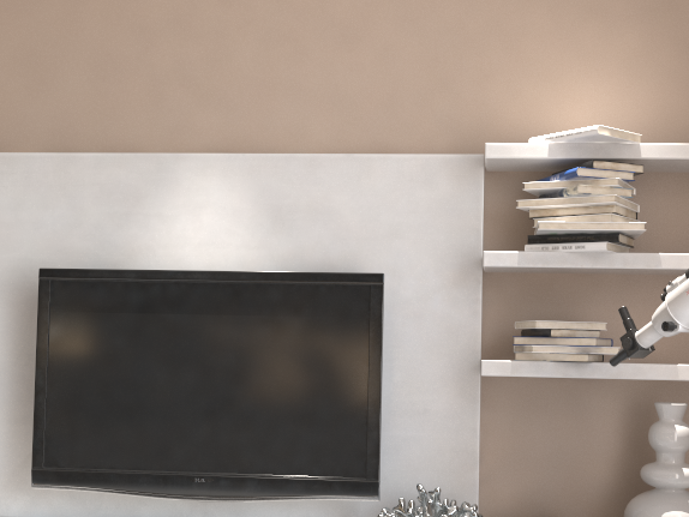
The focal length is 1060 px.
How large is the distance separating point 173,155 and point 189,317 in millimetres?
562

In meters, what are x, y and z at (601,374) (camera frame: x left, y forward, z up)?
(-0.76, 3.06, -0.34)

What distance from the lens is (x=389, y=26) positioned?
349 cm

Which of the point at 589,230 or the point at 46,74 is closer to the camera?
the point at 589,230

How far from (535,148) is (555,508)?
1127 millimetres

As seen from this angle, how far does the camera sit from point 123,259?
3.50 m

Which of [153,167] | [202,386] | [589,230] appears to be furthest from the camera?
[153,167]

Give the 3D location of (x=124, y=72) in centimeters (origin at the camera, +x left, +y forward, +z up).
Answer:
(73, 360, 62)

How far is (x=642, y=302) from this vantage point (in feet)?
10.8

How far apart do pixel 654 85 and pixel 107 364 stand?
6.37ft

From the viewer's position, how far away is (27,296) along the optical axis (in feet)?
11.6

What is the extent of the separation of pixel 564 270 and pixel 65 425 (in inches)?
64.1

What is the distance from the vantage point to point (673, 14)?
3353 mm

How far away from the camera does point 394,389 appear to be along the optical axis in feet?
10.9

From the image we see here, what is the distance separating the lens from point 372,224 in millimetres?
3390

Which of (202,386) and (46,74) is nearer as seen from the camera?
(202,386)

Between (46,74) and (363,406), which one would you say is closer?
(363,406)

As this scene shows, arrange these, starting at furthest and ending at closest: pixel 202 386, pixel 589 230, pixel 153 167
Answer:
pixel 153 167, pixel 202 386, pixel 589 230

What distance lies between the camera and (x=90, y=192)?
3.54m

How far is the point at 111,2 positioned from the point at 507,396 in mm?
1861

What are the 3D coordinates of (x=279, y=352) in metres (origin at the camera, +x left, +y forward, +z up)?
(0.20, 3.26, -0.29)

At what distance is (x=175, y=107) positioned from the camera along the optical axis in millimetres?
3568

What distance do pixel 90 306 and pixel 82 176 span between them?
18.3 inches
